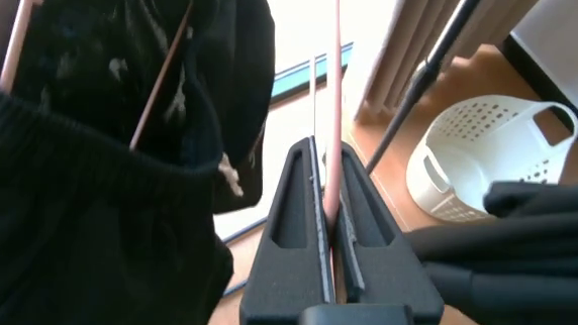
* **range to pixel <180, 44>:** 31.8 centimetres.
* **measured depth of pixel <368, 68>:** 106.2 centimetres.
* **camera range to pixel <391, 4>:** 82.2 centimetres.
* **camera range to pixel <436, 91>:** 144.8 centimetres.
* **pixel <555, 173> camera depth:** 96.8 centimetres.
* **Euclidean pixel <555, 173>–pixel <74, 228>:** 120.9 centimetres.
* **distance between pixel <436, 91> and pixel <391, 4>:** 74.6 centimetres.
* **pixel <536, 11> depth from viewpoint:** 130.1 centimetres.
